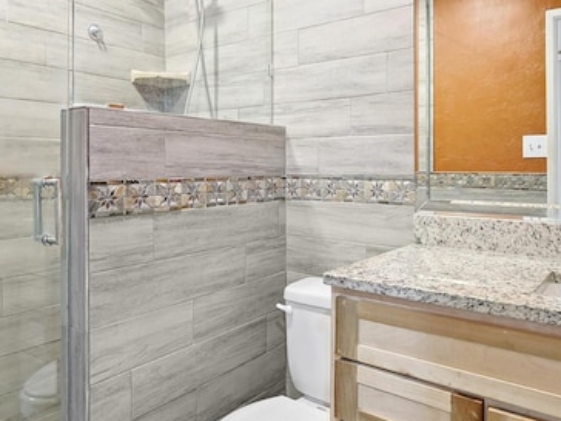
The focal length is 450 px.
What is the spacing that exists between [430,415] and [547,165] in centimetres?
85

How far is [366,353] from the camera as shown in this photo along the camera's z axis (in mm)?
1178

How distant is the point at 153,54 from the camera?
1740 mm

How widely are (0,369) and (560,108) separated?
7.34 feet

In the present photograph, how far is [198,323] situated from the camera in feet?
5.51

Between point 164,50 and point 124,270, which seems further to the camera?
point 164,50

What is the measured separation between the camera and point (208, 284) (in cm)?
170

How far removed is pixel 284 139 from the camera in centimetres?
197

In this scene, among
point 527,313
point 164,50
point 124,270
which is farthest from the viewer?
point 164,50

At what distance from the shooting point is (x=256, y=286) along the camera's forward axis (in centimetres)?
189

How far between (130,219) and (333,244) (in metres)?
0.81

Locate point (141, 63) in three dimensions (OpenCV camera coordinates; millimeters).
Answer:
(-507, -544, 1666)

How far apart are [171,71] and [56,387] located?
1179mm

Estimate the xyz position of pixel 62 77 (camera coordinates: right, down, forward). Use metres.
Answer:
(-0.88, -0.55, 1.88)

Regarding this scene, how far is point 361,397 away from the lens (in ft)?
3.91

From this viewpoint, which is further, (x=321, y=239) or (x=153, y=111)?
(x=321, y=239)

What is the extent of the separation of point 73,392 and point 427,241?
121cm

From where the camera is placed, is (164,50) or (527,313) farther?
(164,50)

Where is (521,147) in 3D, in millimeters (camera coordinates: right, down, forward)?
(801, -210, 1416)

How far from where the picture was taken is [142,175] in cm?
145

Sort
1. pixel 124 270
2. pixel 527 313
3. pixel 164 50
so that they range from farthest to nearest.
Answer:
pixel 164 50, pixel 124 270, pixel 527 313

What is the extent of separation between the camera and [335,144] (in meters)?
1.82

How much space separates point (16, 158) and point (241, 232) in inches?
36.0
